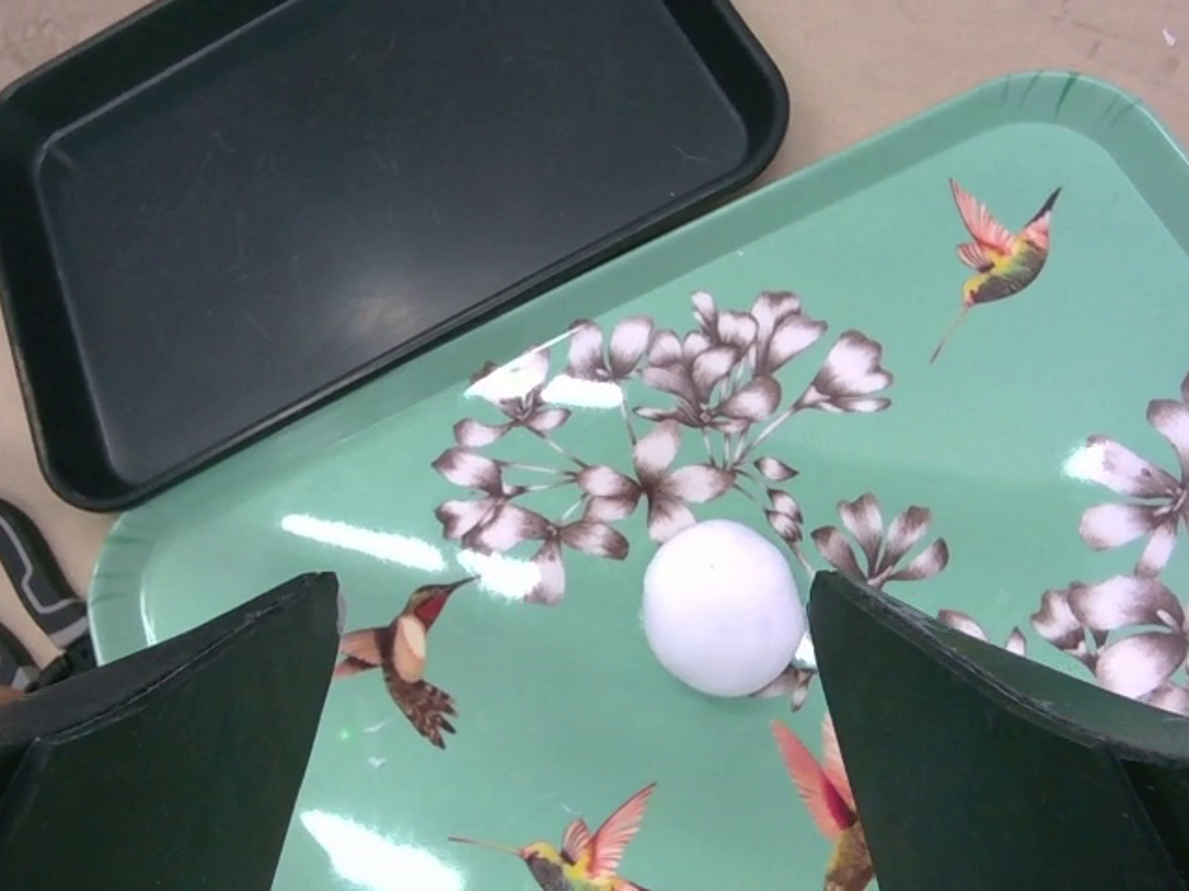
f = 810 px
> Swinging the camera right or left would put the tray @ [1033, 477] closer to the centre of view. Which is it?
right
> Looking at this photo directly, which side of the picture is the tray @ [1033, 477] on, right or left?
right
